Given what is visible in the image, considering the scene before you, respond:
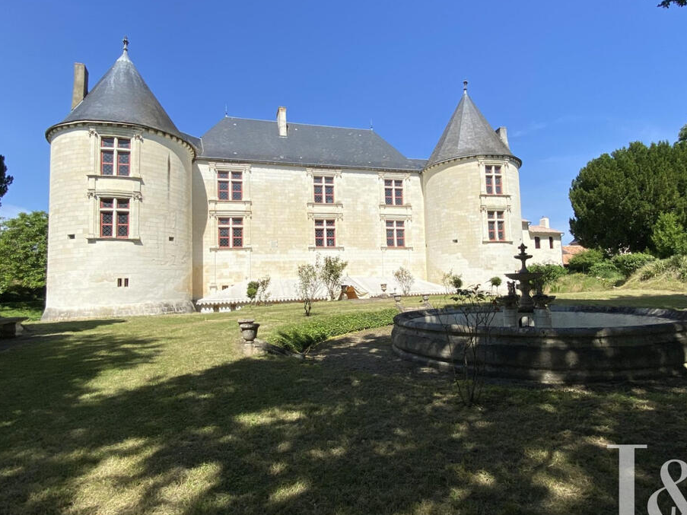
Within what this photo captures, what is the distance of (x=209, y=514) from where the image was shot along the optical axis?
2.47 metres

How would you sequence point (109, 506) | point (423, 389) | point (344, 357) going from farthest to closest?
point (344, 357) > point (423, 389) > point (109, 506)

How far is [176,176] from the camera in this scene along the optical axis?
20.7 metres

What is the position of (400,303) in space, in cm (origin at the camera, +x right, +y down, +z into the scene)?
(255, 199, 1750)

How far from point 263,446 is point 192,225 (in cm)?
2114

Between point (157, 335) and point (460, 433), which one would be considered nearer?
point (460, 433)

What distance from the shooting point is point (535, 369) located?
5280 millimetres

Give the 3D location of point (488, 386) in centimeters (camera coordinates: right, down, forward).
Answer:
(188, 165, 509)

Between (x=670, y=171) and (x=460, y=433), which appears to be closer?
(x=460, y=433)

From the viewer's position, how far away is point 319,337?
9936 mm

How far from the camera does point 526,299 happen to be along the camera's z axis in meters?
8.60

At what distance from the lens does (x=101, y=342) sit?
949cm

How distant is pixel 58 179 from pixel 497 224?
2354 cm

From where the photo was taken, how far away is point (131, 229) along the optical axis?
1894 cm

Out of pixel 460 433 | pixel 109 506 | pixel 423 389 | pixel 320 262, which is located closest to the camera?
pixel 109 506

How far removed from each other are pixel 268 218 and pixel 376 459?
72.0ft

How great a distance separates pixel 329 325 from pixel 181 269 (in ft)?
41.8

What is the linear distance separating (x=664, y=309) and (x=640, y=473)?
6.87 m

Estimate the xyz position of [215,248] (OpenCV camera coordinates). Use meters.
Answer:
(-7.32, -0.57, 23.08)

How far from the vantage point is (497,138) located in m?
25.2

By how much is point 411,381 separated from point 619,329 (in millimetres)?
2854

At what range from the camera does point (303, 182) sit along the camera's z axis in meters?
24.9
